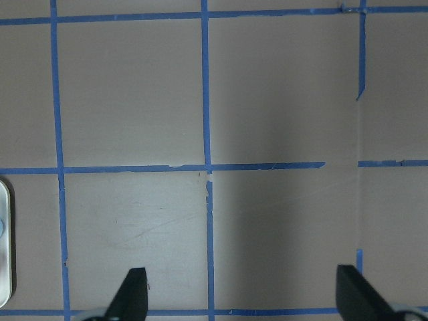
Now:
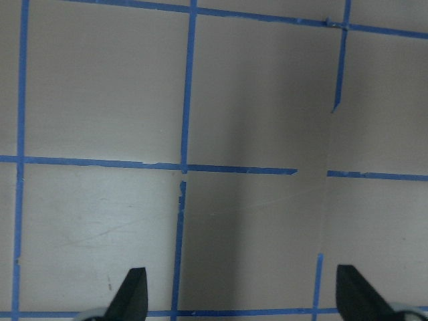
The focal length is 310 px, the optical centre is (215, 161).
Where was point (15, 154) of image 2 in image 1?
[56, 165]
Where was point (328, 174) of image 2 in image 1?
[359, 164]
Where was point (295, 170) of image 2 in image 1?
[323, 163]
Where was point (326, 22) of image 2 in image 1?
[341, 8]
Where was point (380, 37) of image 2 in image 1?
[405, 15]
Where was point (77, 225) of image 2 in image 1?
[113, 228]
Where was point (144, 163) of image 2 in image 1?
[170, 166]
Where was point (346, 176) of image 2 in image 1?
[380, 166]
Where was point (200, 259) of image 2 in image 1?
[232, 258]
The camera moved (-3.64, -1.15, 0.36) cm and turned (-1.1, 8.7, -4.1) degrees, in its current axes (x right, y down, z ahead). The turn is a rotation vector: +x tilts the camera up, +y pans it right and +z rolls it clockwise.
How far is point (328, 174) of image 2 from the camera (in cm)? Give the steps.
Same point in image 1: (359, 164)
Lens distortion: small
With the camera's turn undone = (359, 164) rotated by (1.1, -8.7, 4.1) degrees = (305, 166)
Disparity in x = 305 - 328 = -23 px
Pixels from centre = 305 - 215 = 90 px
Depth = (focal length * move right - pixels from centre * move ahead) / disparity = (310 * (-3.64) - 90 * 0.36) / (-23) = (-1128.4 - 32.4) / (-23) = -1160.8 / (-23) = 50.5 cm
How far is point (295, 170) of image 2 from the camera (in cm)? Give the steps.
Same point in image 1: (323, 163)
Lens distortion: small
With the camera's turn undone = (323, 163) rotated by (1.1, -8.7, 4.1) degrees = (272, 163)
Disparity in x = 272 - 295 = -23 px
Pixels from centre = 272 - 215 = 57 px
Depth = (focal length * move right - pixels from centre * move ahead) / disparity = (310 * (-3.64) - 57 * 0.36) / (-23) = (-1128.4 - 20.52) / (-23) = -1148.92 / (-23) = 50.0 cm
